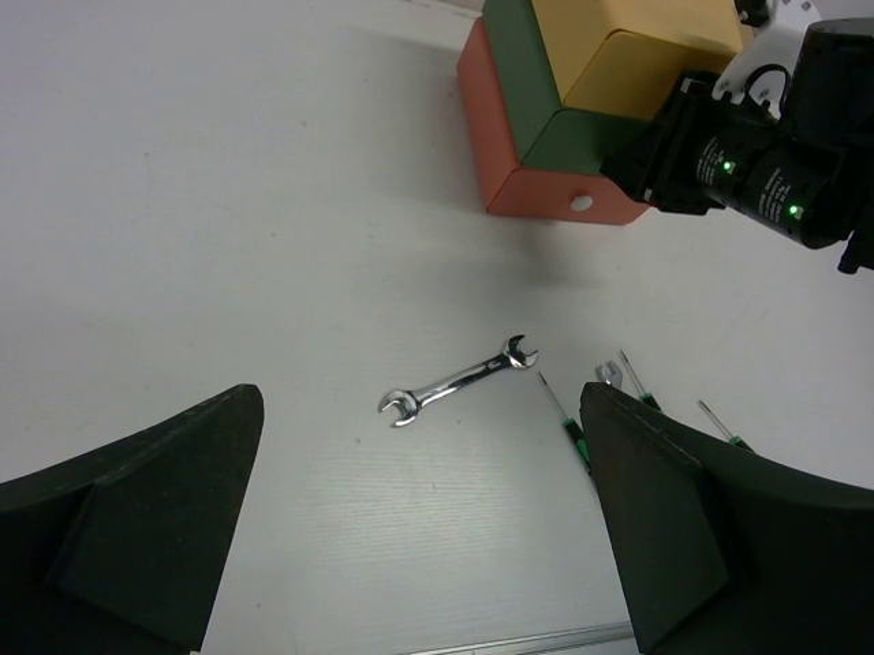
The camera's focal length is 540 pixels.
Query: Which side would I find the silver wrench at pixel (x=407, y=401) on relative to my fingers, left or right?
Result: Left
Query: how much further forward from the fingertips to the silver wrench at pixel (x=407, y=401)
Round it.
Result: 14 centimeters
